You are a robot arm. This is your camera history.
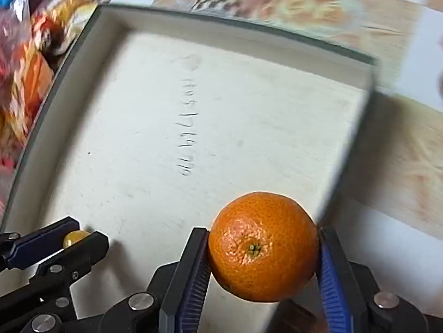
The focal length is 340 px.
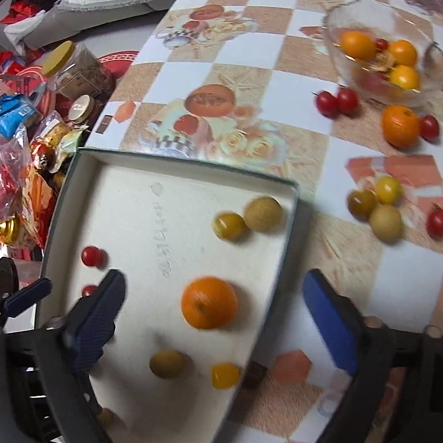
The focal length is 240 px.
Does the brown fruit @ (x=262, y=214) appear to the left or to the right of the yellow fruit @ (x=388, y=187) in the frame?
left
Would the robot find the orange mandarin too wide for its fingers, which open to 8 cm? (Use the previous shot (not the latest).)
No.
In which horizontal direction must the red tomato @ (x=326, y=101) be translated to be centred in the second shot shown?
left
